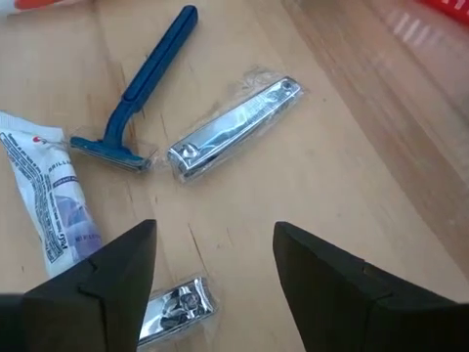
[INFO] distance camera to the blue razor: 158 millimeters
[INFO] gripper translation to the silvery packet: 17 millimeters left, 33 millimeters down, 1 millimeter back
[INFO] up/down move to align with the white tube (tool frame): 4 millimeters up
